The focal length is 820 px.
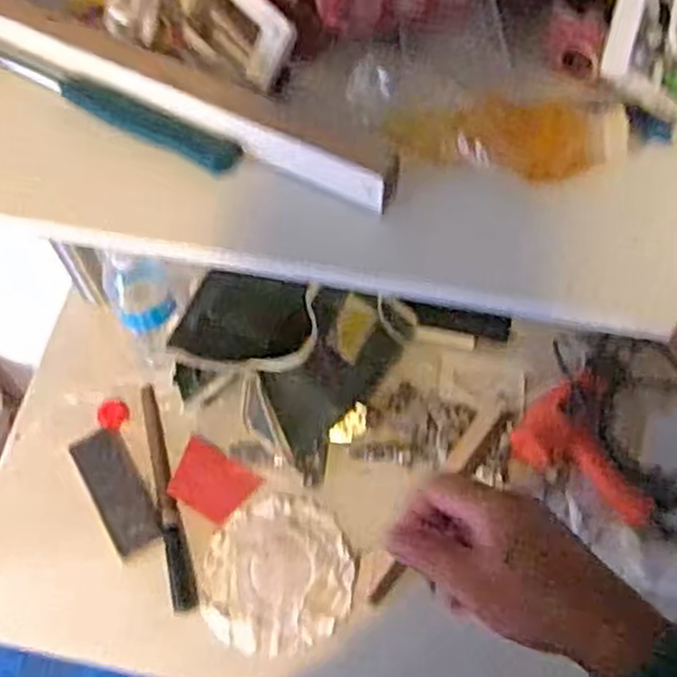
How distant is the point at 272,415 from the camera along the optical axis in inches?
39.48

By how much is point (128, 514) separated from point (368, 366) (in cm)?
36.2

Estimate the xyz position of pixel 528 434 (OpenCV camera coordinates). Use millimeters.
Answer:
(247, 125, 1073)

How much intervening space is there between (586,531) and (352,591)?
30.1 centimetres

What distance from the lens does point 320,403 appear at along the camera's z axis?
103.3 centimetres

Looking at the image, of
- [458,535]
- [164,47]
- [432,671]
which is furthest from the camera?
[432,671]

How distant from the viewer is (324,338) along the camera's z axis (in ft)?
3.298

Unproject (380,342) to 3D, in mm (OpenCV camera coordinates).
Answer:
(54, 6, 1051)

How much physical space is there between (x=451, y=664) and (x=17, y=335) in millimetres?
1252

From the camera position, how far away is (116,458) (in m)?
1.068

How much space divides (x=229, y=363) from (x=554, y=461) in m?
0.435

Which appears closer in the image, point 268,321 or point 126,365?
point 268,321

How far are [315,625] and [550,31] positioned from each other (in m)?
0.727

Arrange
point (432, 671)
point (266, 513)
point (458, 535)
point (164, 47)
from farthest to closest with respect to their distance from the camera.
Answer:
point (266, 513), point (432, 671), point (164, 47), point (458, 535)

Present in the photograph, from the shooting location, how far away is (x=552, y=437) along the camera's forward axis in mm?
1063

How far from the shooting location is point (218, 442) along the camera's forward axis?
1.099 m

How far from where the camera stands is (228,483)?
1.095m

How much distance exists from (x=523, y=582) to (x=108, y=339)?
0.863 m

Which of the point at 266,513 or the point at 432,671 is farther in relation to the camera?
the point at 266,513

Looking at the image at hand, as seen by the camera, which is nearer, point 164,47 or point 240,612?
point 164,47

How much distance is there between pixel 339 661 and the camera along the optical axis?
973 mm

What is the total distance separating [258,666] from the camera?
991mm

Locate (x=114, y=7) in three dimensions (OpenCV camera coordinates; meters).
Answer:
(-0.145, -0.214, 0.528)
